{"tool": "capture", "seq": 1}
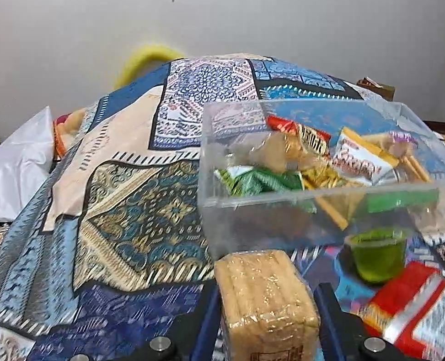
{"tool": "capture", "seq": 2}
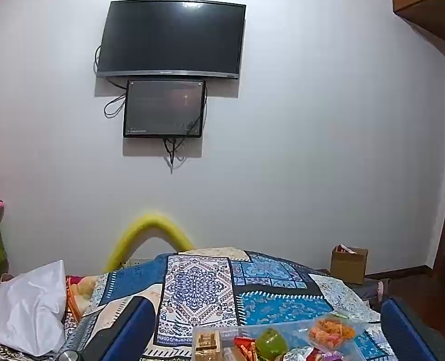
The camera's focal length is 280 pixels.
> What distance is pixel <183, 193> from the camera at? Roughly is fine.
The camera is 1.46 m from pixel <183, 193>.
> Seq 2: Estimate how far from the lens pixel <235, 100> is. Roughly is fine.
Approximately 1.43 m.
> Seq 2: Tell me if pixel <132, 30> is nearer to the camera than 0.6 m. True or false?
false
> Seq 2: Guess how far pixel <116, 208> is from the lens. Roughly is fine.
I'd estimate 1.41 m.
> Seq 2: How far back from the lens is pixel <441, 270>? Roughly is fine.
Its depth is about 1.66 m.
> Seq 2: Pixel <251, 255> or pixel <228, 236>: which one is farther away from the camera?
Pixel <228, 236> sits farther back.
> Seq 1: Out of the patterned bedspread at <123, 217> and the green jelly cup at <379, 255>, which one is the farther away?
The patterned bedspread.
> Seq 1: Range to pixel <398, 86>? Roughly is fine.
Roughly 1.47 m.
